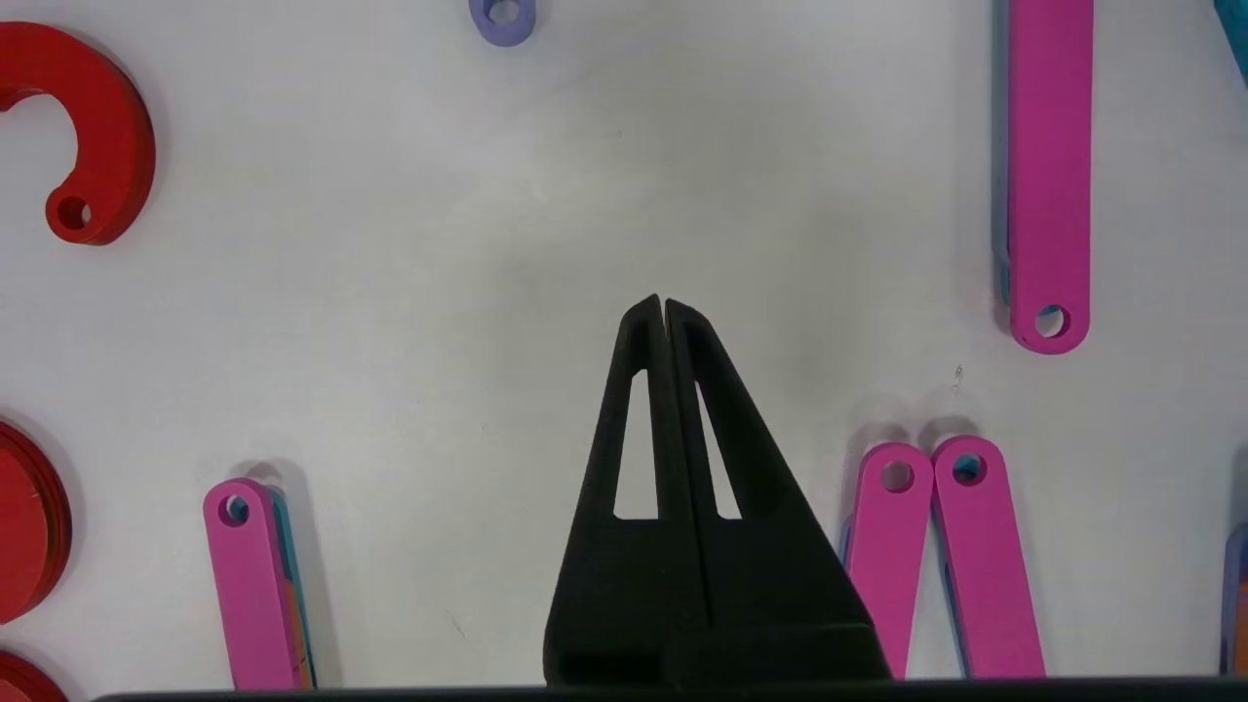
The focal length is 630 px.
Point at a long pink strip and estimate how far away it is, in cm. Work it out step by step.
Pixel: (1037, 144)
Edge pixels: (1008, 176), (1090, 176)
Span in the image = 1090 - 1008 = 82 px
Actual span ≈ 2.1 cm
Distance = focal length × actual span / span in the image = 630 × 2.1 / 82 = 16.1 cm
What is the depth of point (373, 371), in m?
0.193
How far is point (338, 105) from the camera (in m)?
0.188
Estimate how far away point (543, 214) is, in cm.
18.7
